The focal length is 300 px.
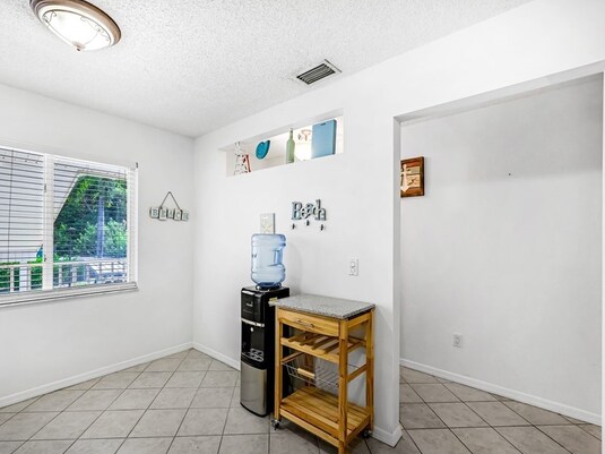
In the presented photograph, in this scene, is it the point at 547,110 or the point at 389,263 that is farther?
the point at 547,110

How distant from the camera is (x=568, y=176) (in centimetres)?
233

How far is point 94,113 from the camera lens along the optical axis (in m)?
2.79

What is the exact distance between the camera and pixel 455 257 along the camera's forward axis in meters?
2.86

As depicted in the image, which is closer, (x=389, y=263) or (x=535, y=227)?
(x=389, y=263)

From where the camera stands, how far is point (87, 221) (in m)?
2.77

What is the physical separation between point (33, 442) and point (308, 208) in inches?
96.8

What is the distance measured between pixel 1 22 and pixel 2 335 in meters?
2.20

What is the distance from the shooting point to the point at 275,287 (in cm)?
245

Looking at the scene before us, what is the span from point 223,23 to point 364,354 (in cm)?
226

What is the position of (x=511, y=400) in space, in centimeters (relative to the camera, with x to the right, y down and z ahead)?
(170, 142, 249)

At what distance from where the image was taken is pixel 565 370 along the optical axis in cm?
231

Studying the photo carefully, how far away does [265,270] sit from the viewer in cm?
268

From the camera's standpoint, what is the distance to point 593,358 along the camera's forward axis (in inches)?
87.6

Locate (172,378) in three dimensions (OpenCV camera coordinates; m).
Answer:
(-1.25, 1.45, 2.74)

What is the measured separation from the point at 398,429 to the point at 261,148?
2694 mm

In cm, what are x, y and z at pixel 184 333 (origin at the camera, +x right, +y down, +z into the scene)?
(-143, 129, 349)

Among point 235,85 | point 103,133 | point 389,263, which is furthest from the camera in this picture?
point 103,133

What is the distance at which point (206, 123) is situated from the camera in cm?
316

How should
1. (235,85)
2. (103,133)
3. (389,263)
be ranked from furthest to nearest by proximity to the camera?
(103,133) → (235,85) → (389,263)

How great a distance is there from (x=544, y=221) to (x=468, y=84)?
1394 millimetres

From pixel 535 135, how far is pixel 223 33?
8.13 feet

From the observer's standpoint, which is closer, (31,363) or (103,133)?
(31,363)
